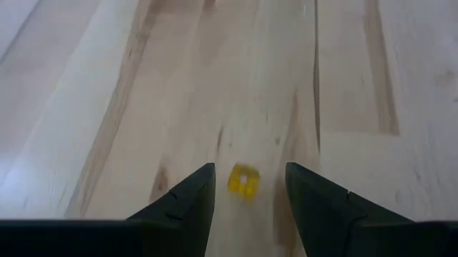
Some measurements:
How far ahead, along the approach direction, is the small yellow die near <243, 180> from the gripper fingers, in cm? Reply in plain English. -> 0.9 centimeters from the fingertips.
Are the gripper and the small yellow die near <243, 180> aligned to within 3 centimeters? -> yes
